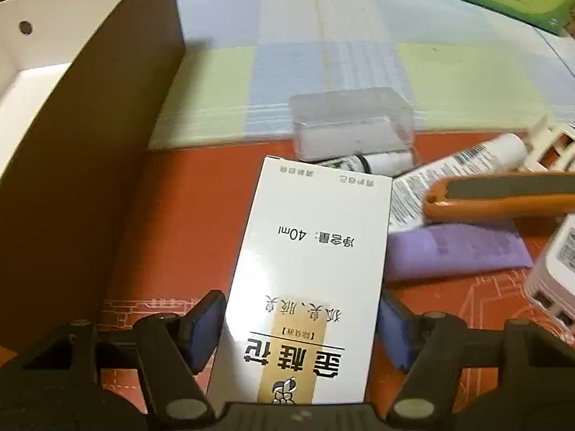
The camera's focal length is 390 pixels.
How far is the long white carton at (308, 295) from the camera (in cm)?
14.6
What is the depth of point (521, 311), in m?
0.21
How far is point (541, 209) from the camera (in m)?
0.21
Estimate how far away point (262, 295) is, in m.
0.14
